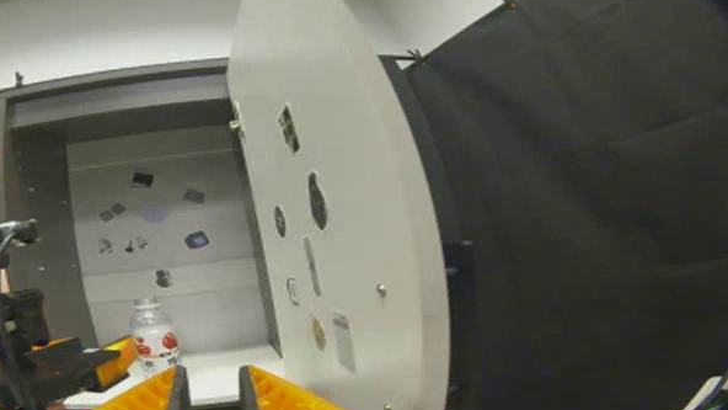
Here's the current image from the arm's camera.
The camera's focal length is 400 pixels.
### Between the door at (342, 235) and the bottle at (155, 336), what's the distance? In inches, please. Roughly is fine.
15 in

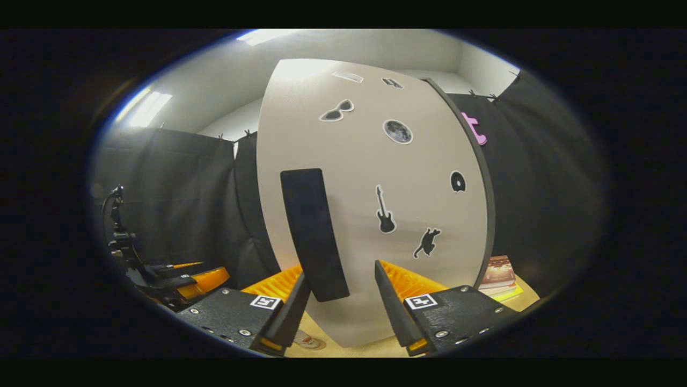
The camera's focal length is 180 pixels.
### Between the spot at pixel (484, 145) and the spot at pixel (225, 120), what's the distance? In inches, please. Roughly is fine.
86 in

